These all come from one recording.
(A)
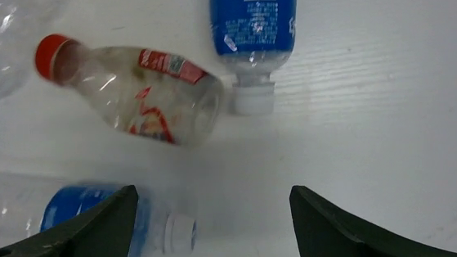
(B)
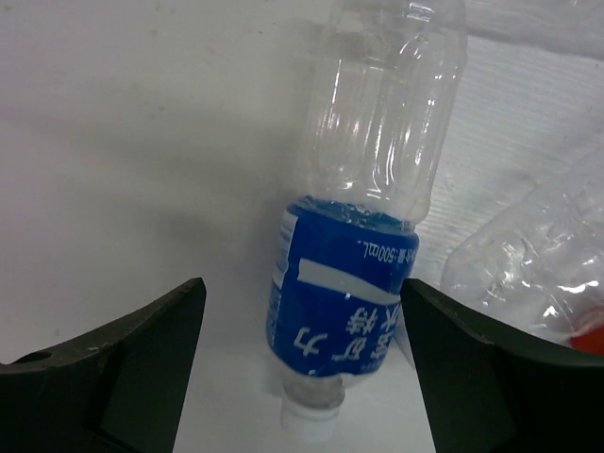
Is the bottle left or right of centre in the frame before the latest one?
left
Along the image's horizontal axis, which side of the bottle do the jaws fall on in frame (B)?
left
